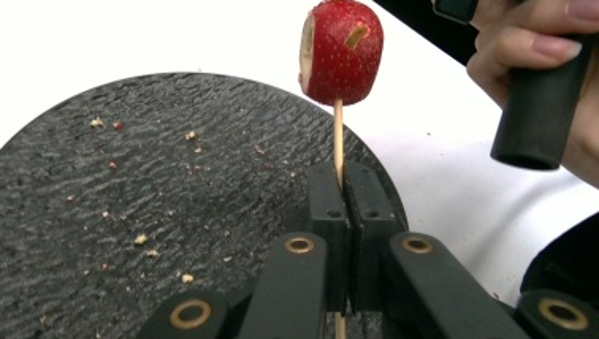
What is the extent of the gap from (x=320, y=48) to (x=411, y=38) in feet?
1.39

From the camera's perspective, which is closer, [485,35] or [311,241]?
[311,241]

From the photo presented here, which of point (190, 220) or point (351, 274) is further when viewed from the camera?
point (190, 220)

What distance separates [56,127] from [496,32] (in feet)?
0.72

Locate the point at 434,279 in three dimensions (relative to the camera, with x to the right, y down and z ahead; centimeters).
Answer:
(2.4, 2.0, 6.0)

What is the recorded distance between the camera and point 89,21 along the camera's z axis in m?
0.29

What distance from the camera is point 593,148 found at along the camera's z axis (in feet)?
0.42

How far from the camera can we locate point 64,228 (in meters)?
0.15

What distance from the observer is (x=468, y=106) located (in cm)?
37.0

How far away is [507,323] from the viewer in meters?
0.05

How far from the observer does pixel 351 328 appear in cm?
14.9

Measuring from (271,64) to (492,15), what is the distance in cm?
20.2

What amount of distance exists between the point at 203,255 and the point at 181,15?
27.1cm

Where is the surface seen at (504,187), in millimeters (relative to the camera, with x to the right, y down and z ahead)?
(173, 15, 286)

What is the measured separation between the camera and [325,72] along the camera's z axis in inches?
3.76

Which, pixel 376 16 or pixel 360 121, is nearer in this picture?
pixel 376 16

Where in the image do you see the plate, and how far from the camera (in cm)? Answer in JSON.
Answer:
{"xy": [86, 219], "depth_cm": 15.8}

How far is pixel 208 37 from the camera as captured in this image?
325 mm
